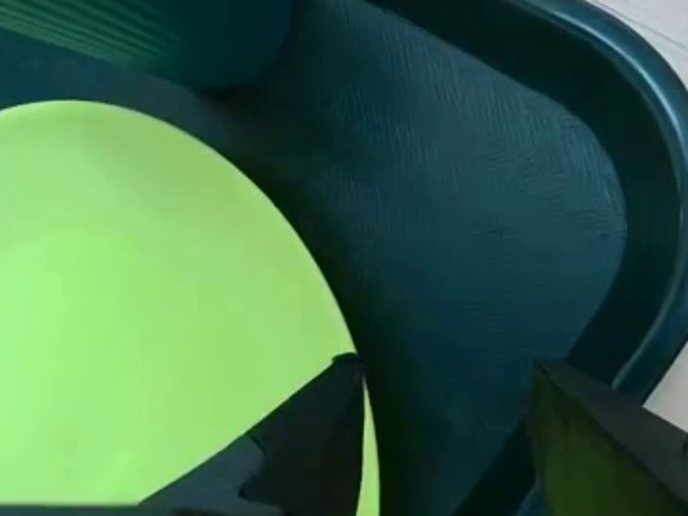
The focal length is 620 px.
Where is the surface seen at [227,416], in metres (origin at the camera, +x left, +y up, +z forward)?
(0.040, -0.055, 0.215)

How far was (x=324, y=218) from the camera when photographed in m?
0.21

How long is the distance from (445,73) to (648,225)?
0.08 m

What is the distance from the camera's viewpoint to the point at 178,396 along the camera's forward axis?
224 millimetres

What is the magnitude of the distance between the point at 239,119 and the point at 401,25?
0.07 meters

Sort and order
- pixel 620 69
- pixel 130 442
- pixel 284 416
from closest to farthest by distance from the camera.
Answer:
1. pixel 284 416
2. pixel 620 69
3. pixel 130 442

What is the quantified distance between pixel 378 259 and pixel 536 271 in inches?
2.00

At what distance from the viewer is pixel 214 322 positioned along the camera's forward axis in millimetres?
219

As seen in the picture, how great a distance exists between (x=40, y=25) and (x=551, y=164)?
0.458 ft

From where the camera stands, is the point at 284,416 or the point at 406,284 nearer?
the point at 284,416

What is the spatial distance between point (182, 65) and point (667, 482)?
0.18 metres

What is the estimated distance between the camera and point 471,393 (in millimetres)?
190

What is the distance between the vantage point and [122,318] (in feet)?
0.77

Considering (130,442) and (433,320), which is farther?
(130,442)

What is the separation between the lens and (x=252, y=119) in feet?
0.74

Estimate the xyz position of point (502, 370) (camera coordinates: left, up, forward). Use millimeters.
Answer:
(-49, -35, 187)

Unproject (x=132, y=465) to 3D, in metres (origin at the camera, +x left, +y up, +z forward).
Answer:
(0.077, -0.076, 0.230)

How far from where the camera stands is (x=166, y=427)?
225 mm

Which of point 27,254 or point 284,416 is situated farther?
point 27,254

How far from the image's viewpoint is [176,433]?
0.732 ft

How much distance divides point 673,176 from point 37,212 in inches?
8.64

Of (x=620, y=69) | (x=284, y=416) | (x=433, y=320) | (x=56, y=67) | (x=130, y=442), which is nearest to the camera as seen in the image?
(x=284, y=416)

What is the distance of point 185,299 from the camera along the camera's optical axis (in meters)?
0.22
